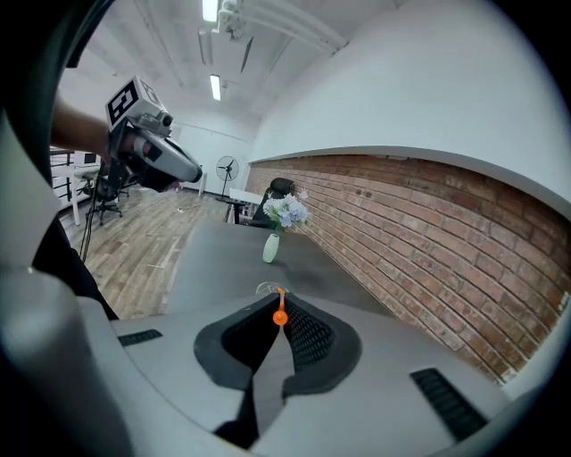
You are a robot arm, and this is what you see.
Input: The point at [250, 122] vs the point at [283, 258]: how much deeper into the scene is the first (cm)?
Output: about 297 cm
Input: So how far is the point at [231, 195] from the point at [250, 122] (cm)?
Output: about 350 cm
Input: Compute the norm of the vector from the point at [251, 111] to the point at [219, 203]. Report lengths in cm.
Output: about 315 cm
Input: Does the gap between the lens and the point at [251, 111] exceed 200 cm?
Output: yes
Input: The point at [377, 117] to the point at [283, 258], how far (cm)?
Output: about 89 cm
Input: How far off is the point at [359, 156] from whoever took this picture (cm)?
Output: about 76 cm
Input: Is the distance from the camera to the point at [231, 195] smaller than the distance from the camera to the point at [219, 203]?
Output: yes
